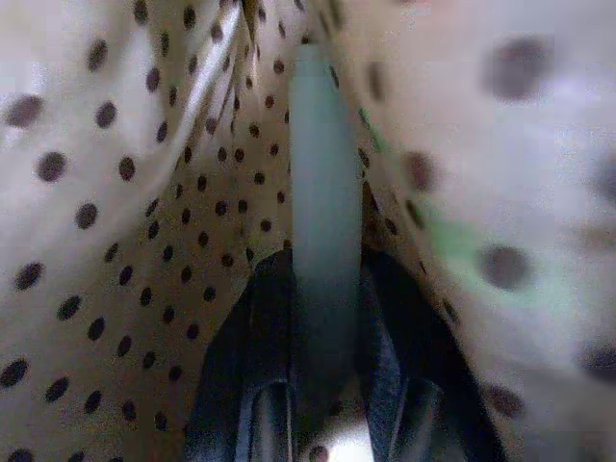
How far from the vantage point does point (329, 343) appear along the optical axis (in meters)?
0.08

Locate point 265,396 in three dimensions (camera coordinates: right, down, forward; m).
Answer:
(-0.006, 0.025, 0.058)

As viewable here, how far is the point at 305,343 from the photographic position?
0.253 feet

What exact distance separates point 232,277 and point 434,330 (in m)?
0.06

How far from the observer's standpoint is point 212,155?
10.3 centimetres

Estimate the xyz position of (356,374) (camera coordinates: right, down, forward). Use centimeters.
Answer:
(1.1, 2.9, 7.8)

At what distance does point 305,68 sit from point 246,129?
4.4 cm

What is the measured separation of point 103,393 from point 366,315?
0.174 ft

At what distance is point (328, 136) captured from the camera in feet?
0.24

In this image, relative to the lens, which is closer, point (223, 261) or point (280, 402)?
point (280, 402)

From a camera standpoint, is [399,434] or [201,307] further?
[201,307]

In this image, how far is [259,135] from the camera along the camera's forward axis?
0.11 m

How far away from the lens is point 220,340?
67 mm

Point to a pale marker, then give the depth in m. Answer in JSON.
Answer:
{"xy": [325, 203], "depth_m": 0.074}

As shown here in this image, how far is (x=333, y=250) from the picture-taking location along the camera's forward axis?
0.07 meters

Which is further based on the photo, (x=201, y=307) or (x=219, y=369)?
(x=201, y=307)

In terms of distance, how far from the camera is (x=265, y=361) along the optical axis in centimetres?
6.1

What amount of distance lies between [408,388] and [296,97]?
0.182ft
